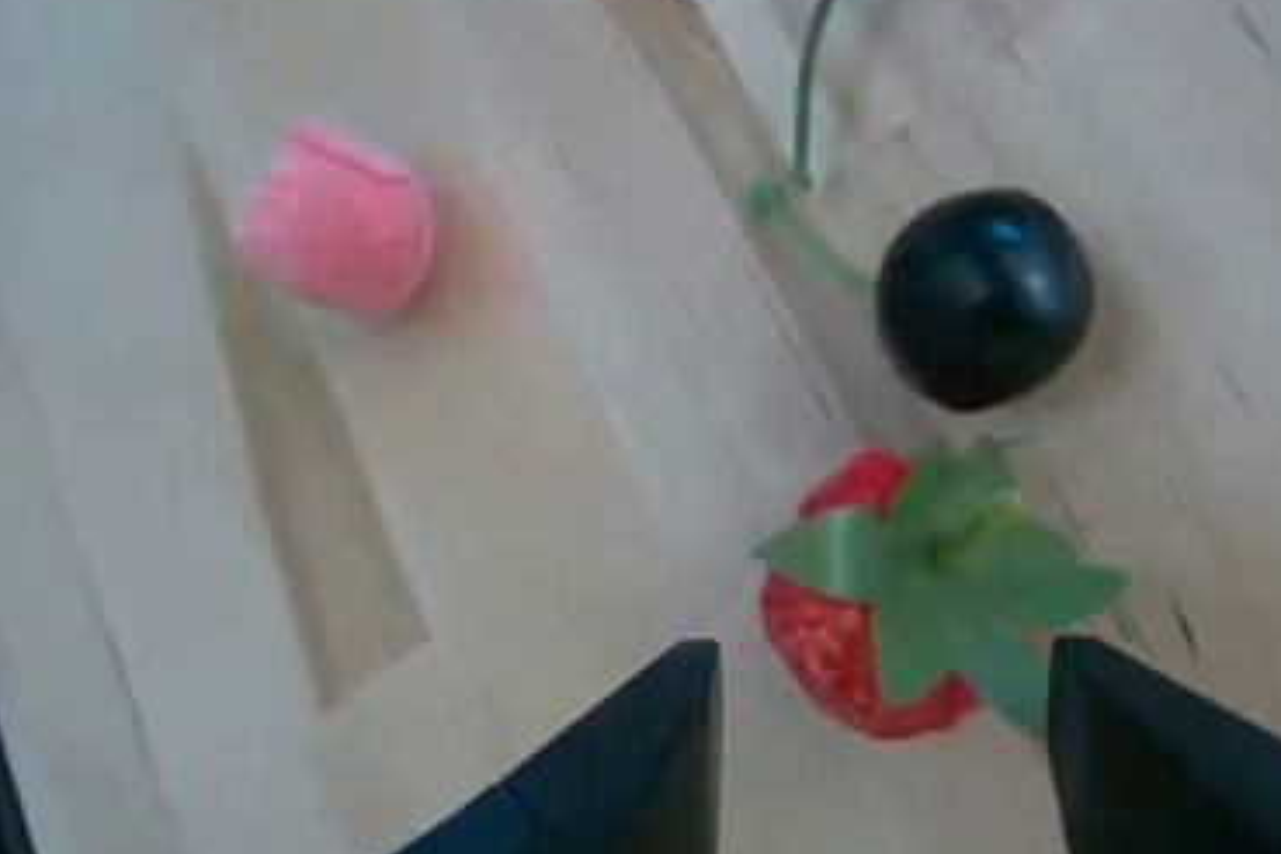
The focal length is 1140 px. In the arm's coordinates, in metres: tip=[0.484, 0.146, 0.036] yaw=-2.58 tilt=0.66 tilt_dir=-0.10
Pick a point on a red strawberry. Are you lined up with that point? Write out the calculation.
Red strawberry: pixel (883, 637)
Where the gripper would land if lowered vertically: (936, 679)
Error right in the picture ≈ -0.005 m
Error up in the picture ≈ 0.005 m
Picture right, in the arm's axes = (cos(yaw), sin(yaw)) = (cos(-2.58), sin(-2.58)) = (-0.846, -0.533)
Picture up, in the arm's axes = (-sin(yaw), cos(yaw)) = (0.533, -0.846)
Move = error right × picture right + error up × picture up = -0.005 × (-0.846, -0.533) + 0.005 × (0.533, -0.846) = (0.007, -0.002) m
Target = tip + move = (0.484, 0.146) + (0.007, -0.002) = (0.491, 0.144) m
Distance to move = √(0.007² + (-0.002)²) = 0.007 m
Lined up (within 0.02 m)? 0.007 < 0.02, so yes
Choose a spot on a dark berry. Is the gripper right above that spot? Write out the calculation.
Dark berry: pixel (980, 296)
Where the gripper would land if lowered vertically: (936, 679)
Error right in the picture ≈ 0.003 m
Error up in the picture ≈ 0.040 m
Picture right, in the arm's axes = (cos(yaw), sin(yaw)) = (cos(-2.58), sin(-2.58)) = (-0.846, -0.533)
Picture up, in the arm's axes = (-sin(yaw), cos(yaw)) = (0.533, -0.846)
Move = error right × picture right + error up × picture up = 0.003 × (-0.846, -0.533) + 0.040 × (0.533, -0.846) = (0.019, -0.035) m
Target = tip + move = (0.484, 0.146) + (0.019, -0.035) = (0.503, 0.111) m
Distance to move = √(0.019² + (-0.035)²) = 0.040 m
Lined up (within 0.02 m)? 0.040 ≥ 0.02, so no
